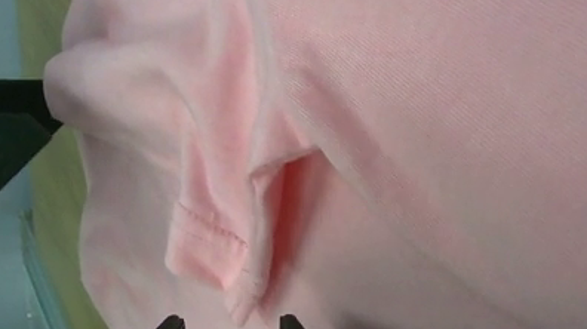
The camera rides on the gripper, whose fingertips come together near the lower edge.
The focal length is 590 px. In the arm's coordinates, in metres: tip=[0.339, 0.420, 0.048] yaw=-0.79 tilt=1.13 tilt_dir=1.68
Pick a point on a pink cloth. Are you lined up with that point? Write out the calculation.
Pink cloth: at (415, 122)
Going straight down, the gripper lands at: (304, 309)
Offset right in the picture: about 0.039 m
Offset up in the picture: about 0.052 m
Picture right, in the arm's axes = (cos(yaw), sin(yaw)) = (cos(-0.79), sin(-0.79)) = (0.704, -0.710)
Picture up, in the arm's axes = (-sin(yaw), cos(yaw)) = (0.710, 0.704)
Move = offset right * picture right + offset up * picture up = 0.039 * (0.704, -0.710) + 0.052 * (0.710, 0.704) = (0.064, 0.009) m
Target = tip + move = (0.339, 0.420) + (0.064, 0.009) = (0.403, 0.429) m
Distance to move = sqrt(0.064^2 + 0.009^2) = 0.065 m
Lined up (within 0.02 m)? 0.065 >= 0.02, so no
